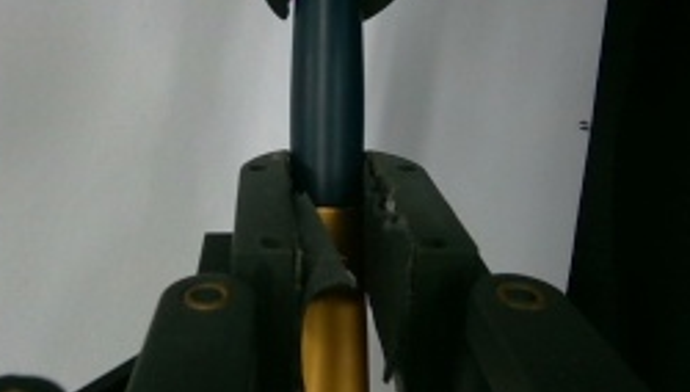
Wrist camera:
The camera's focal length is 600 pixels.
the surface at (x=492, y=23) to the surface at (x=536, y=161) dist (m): 0.044
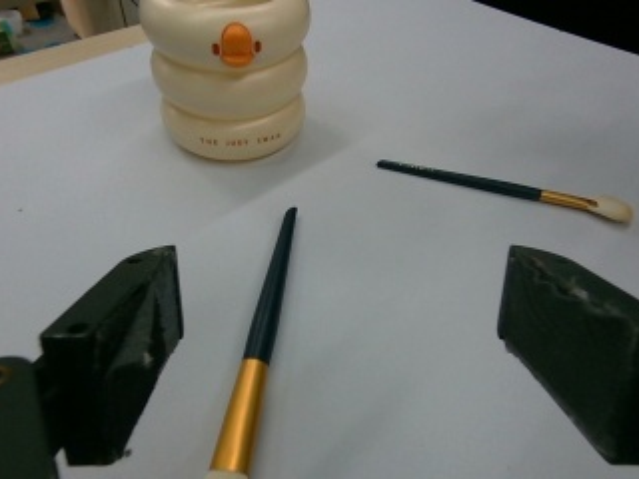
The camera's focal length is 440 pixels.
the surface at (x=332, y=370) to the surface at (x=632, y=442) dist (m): 0.138
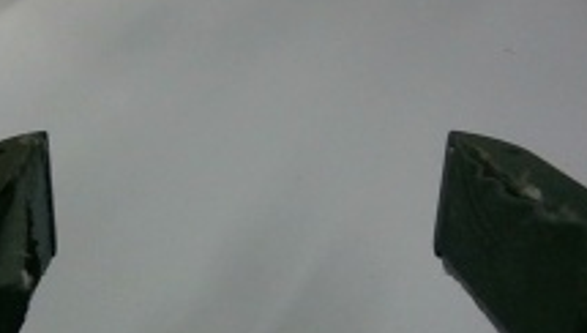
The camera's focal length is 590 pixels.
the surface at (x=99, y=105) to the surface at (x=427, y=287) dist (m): 0.133
